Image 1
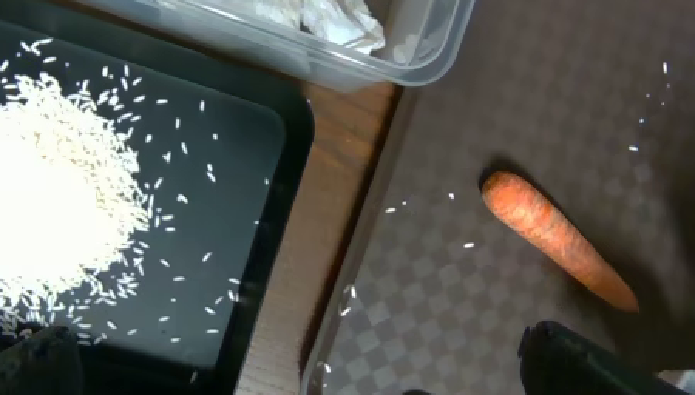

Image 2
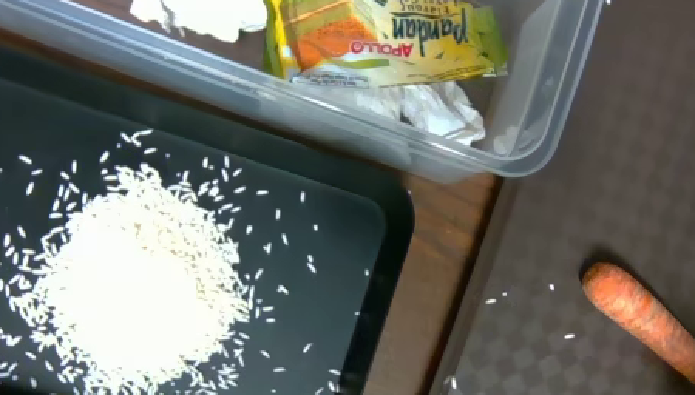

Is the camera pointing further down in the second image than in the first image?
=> No.
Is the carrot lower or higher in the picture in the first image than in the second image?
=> Higher.
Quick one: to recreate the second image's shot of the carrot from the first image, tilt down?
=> No.
